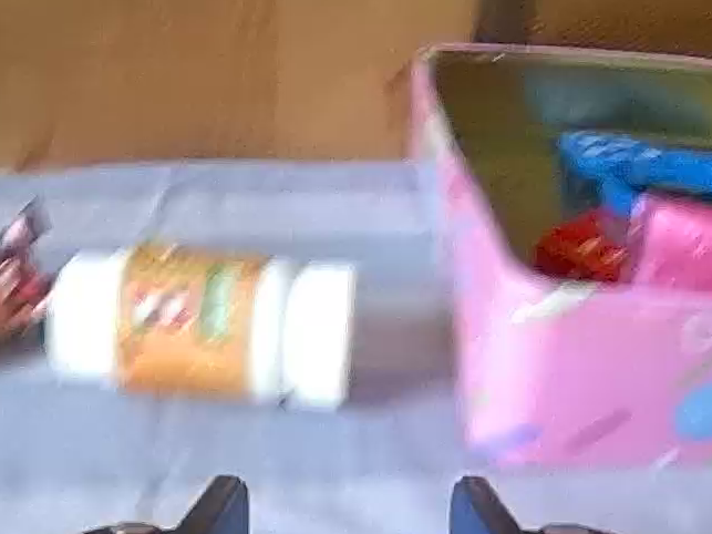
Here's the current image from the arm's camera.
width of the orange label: 45 millimetres
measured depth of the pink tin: 249 millimetres
